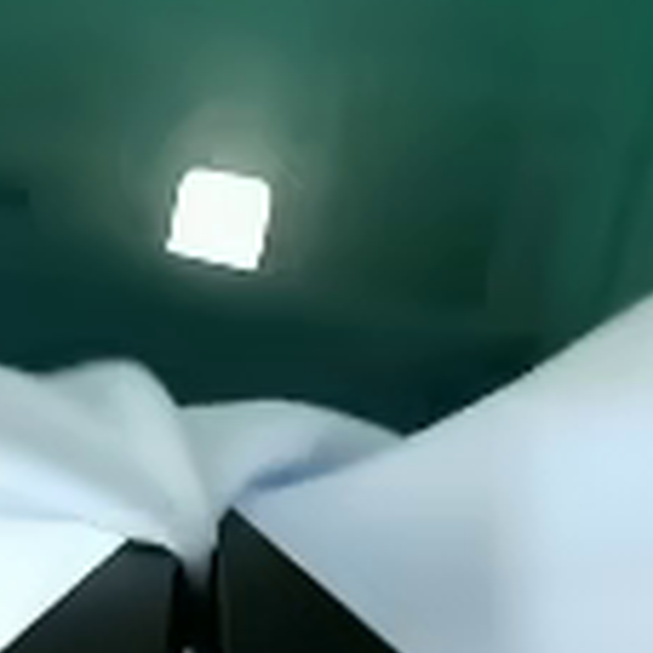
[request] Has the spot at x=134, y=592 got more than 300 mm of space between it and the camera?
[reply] No.
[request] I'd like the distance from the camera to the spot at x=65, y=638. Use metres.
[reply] 0.123 m.
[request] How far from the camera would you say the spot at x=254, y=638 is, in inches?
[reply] 5.0 in.
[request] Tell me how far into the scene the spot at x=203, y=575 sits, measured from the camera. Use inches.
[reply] 5.9 in.
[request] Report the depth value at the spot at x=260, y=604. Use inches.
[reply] 5.3 in.
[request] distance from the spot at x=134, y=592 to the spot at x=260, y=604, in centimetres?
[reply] 1.4 cm.
